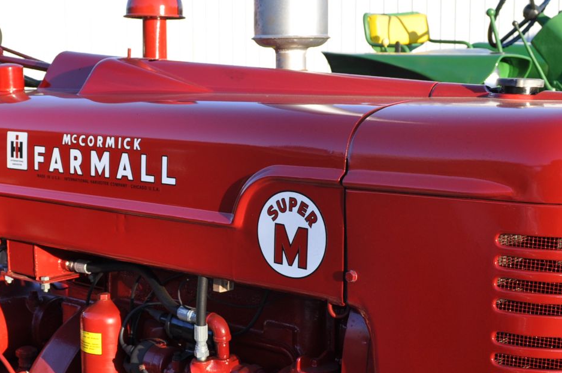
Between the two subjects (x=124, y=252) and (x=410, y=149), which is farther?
(x=124, y=252)

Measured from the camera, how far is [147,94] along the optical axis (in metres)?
2.08

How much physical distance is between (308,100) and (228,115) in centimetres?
19

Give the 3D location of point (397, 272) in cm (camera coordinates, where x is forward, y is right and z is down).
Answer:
(149, 19, 14)

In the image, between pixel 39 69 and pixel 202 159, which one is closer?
pixel 202 159

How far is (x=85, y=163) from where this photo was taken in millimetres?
1943

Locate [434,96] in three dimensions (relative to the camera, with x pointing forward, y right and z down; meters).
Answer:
(1.91, 0.32, -0.19)

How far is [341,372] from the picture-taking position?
1701 mm

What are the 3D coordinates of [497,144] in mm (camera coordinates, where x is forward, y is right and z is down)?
(1405, 328, -63)

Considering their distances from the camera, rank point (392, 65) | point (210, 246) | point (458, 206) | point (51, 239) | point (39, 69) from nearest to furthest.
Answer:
1. point (458, 206)
2. point (210, 246)
3. point (51, 239)
4. point (39, 69)
5. point (392, 65)

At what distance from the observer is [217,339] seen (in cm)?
184

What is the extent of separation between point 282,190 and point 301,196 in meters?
0.04

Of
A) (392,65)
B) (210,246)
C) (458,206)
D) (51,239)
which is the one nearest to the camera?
(458,206)

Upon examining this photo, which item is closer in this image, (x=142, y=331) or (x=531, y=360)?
(x=531, y=360)

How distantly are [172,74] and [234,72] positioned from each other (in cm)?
16

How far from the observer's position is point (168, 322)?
1982 millimetres

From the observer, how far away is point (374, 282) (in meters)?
1.52

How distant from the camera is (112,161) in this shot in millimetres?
1892

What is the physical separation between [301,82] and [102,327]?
0.74 metres

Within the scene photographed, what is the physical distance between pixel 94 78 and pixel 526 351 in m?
1.30

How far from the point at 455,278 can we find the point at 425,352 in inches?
5.5

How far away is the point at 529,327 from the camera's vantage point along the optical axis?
1.40 m

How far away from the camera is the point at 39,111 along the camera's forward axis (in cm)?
211
